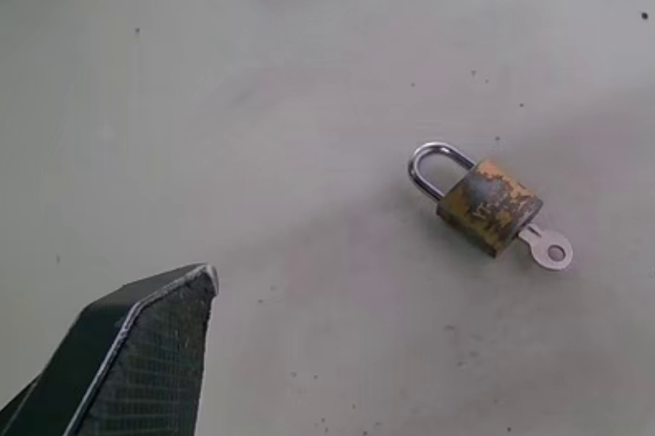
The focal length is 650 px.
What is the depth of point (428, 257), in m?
0.195
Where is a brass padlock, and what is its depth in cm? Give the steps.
Pixel: (486, 206)
Edges: (415, 151), (566, 265)
Size in the image = sqrt((566 - 415)^2 + (265 - 151)^2) = 189 px
Physical size: about 5.9 cm
Distance = focal length * physical size / size in the image = 650 * 5.9 / 189 = 20.3 cm
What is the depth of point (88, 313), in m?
0.073
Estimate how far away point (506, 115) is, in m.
0.220
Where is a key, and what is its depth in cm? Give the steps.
Pixel: (552, 250)
Edges: (526, 225), (567, 266)
Size in the image = sqrt((567 - 526)^2 + (266 - 225)^2) = 58 px
Physical size: about 1.8 cm
Distance = focal length * physical size / size in the image = 650 * 1.8 / 58 = 20.2 cm
